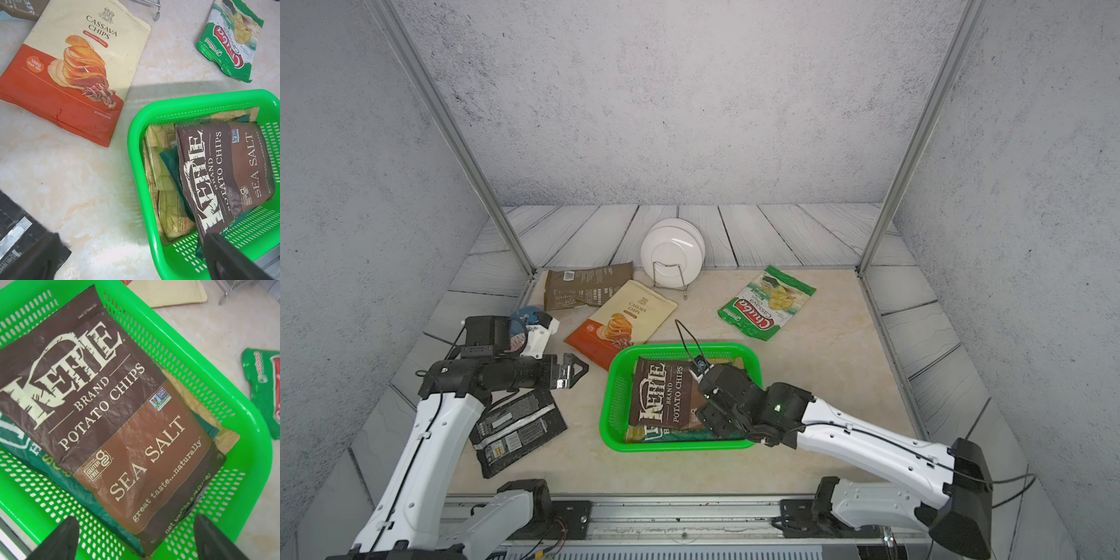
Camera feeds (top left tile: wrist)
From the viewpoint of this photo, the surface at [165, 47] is 39.1 cm away.
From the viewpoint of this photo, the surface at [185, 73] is 40.3 cm away.
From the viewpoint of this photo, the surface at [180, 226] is 27.8 cm away.
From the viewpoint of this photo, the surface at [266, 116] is 37.8 cm away.
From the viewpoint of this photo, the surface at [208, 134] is 27.9 cm away.
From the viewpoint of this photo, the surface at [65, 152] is 26.0 cm away.
